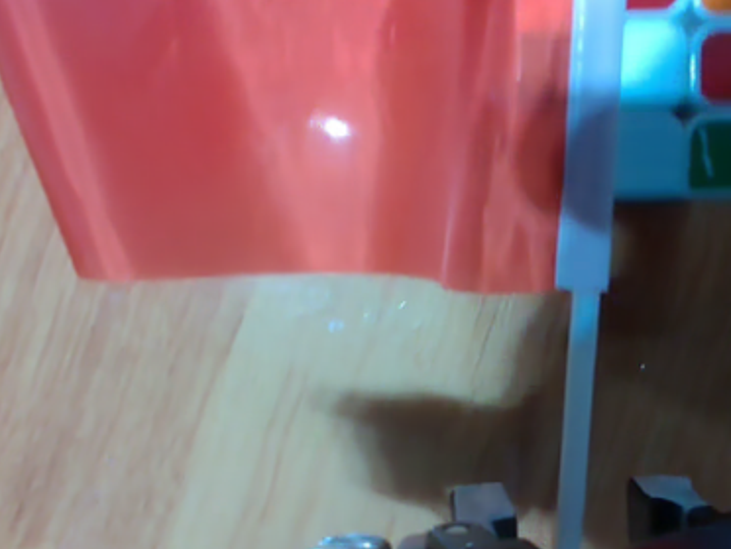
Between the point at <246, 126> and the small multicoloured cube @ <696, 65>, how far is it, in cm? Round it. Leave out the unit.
12
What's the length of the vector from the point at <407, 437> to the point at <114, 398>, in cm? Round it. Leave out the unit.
8
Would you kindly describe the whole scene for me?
A shiny red flag-like sheet attached to a pale pole fills much of the upper part of the view, above a light wood-grain surface. Part of a puzzle-like object with coloured squares shows at the upper right. Dark gripper parts are visible along the bottom edge, and shadows fall across the surface.
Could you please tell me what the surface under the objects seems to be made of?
The surface seems to be made of wood, or something with a wood-grain finish.
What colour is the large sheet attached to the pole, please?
The large sheet is red, with a slightly orange tint.
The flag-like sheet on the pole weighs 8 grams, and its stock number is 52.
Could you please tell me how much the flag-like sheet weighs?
8 grams.
